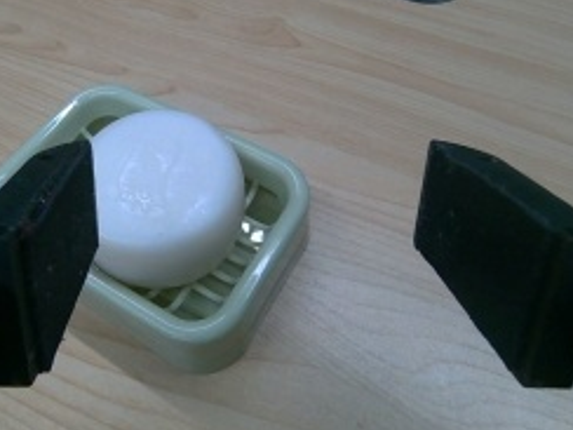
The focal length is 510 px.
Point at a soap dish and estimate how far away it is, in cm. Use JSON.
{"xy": [193, 320], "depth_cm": 18.3}
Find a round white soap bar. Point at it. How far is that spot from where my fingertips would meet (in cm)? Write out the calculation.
Where the fingertips would meet: pixel (255, 187), depth ≈ 11.2 cm
Round white soap bar: pixel (170, 175), depth ≈ 18.3 cm
Forward = object depth − fingertip depth = 18.3 − 11.2 = 7.1 cm
Right of the fingertips ≈ -2.5 cm
Down from the fingertips ≈ 0.0 cm
Distance = √(forward² + right² + down²) = √(7.1² + (-2.5)² + 0.0²) = 7.5 cm
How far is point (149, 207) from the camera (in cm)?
17.6
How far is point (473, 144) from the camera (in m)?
0.244
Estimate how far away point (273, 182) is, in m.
0.208
